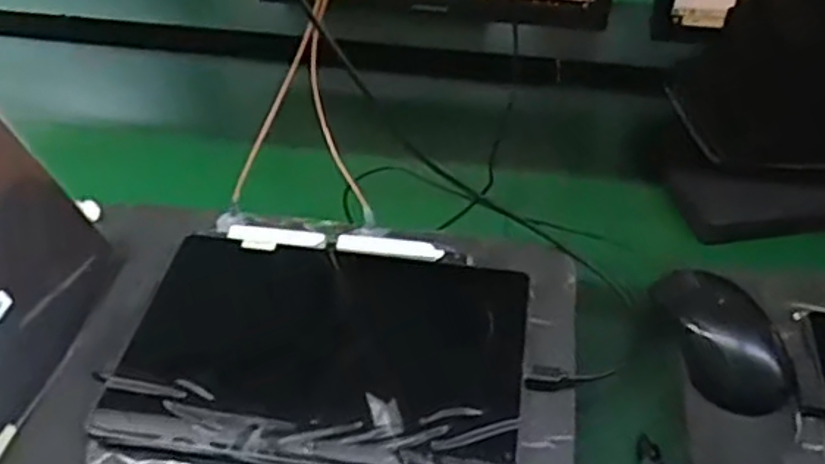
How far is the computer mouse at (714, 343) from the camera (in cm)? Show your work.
Edge pixels: (691, 269), (763, 416)
True size ≈ 10.9 cm
Size in pixels = √((763 − 691)² + (416 − 269)²) = 164 px
Focal length ≈ 820 px
Depth = focal length × true size ÷ size in pixels = 820 × 10.9 ÷ 164 = 54.5 cm
